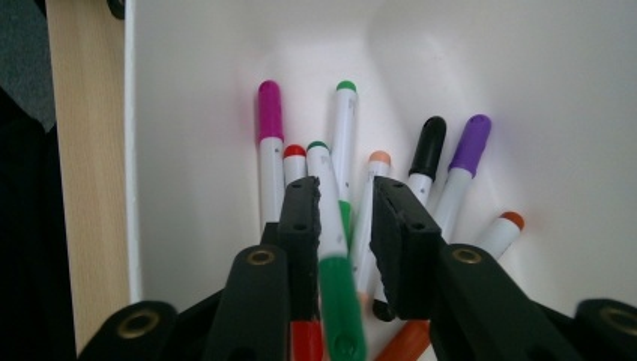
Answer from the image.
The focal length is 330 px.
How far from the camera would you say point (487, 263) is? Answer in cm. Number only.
7

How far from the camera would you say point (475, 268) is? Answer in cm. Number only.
6

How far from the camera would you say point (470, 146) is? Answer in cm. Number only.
21

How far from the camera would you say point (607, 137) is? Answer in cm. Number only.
15

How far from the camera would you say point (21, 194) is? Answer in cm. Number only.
27

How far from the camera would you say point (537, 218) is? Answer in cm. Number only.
20

